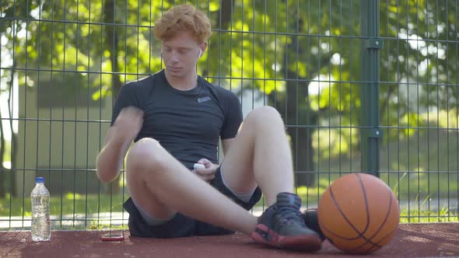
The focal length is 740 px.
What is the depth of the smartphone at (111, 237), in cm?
363.2
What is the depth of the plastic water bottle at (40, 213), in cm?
388.1
